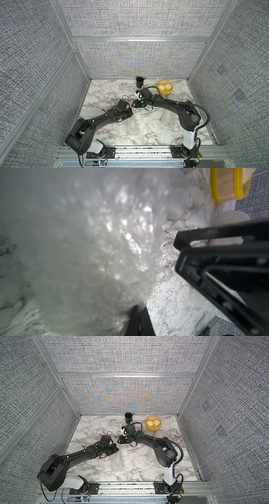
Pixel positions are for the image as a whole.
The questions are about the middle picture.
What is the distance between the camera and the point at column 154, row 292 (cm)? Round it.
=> The depth is 18 cm.
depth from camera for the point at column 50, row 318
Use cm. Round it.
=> Somewhere near 9 cm.
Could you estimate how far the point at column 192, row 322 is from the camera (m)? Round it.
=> The depth is 0.32 m.
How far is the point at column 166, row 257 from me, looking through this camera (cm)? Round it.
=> Around 19 cm.
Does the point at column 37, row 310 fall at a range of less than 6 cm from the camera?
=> No
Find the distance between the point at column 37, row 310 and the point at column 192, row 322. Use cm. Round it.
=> Around 40 cm.
